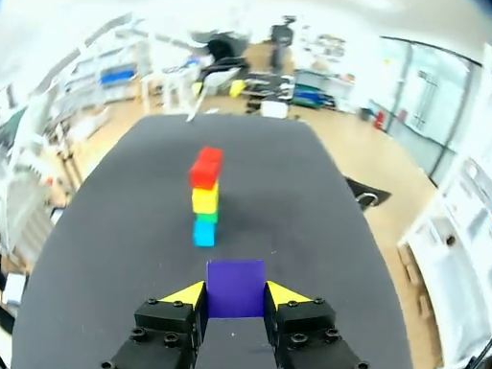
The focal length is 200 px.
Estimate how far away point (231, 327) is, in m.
0.226
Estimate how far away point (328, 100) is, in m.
3.608
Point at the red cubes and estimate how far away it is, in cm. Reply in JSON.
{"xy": [205, 169], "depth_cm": 26.1}
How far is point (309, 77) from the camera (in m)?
3.505
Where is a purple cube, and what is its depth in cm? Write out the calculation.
Pixel: (235, 288)
Opposite edges: (206, 288), (263, 288)
Apparent span = 263 - 206 = 57 px
True span ≈ 3.3 cm
Distance from the camera = focal length · true span / apparent span = 200 · 3.3 / 57 = 11.6 cm
